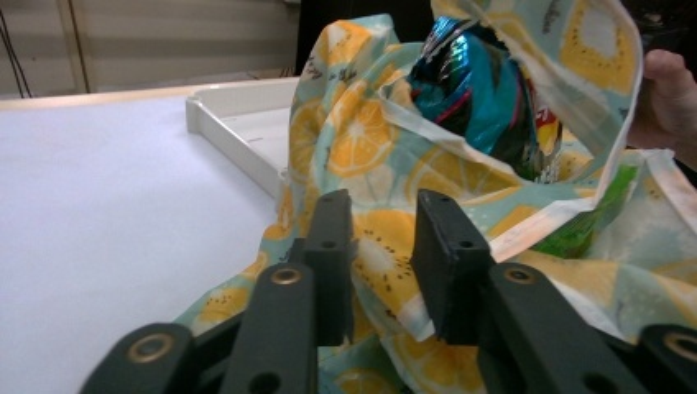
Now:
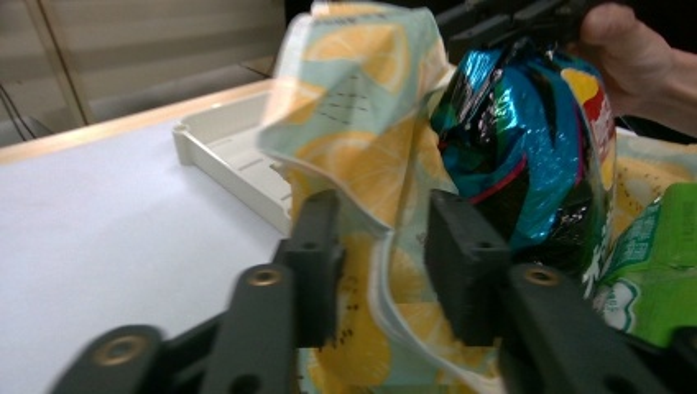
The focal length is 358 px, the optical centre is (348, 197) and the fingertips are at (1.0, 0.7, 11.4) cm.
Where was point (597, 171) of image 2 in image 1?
[532, 128]
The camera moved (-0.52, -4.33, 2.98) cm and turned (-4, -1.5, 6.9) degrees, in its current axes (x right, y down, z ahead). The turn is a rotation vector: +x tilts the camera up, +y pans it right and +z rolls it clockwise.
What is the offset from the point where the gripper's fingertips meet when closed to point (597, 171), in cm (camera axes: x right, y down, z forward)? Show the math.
In image 1: (532, 128)
Lens distortion: small
Without the rotation = (532, 128) rotated by (4, 1.5, -6.9) degrees = (536, 78)
Parallax in y = 78 - 171 = -93 px
Pixels from centre = 78 - 197 = -119 px
Depth = (focal length * move down - pixels from centre * move ahead) / parallax = (358 * (-4.33) - (-119) * 2.98) / (-93) = (-1550.14 - (-354.62)) / (-93) = -1195.52 / (-93) = 12.9 cm
Right of the camera = (x - centre x) * depth / focal length = (597 - 348) * 12.9 / 358 = 9.0 cm
Down from the camera = (y - centre y) * depth / focal length = (171 - 197) * 12.9 / 358 = -0.9 cm
From the fingertips = (right, down, depth) - fingertips = (9.0, -0.9, 12.9) - (1.0, 0.7, 11.4) = (8.0, -1.6, 1.5) cm
Between the fingers? no
